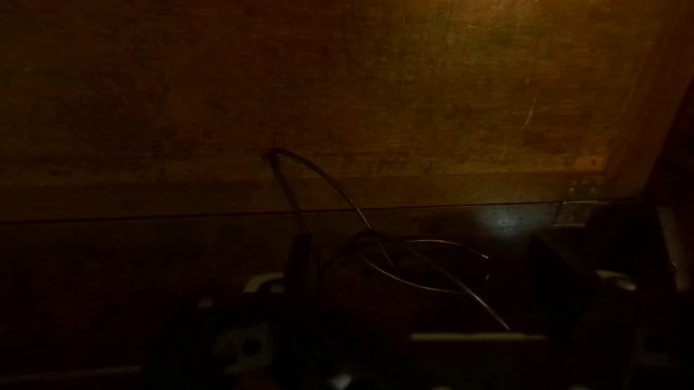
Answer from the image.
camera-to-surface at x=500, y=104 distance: 388 millimetres
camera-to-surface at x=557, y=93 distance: 389 millimetres
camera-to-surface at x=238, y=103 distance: 356 millimetres
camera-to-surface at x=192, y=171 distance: 382 millimetres
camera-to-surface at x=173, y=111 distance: 352 millimetres
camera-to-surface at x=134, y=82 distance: 336 millimetres
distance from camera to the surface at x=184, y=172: 382 millimetres
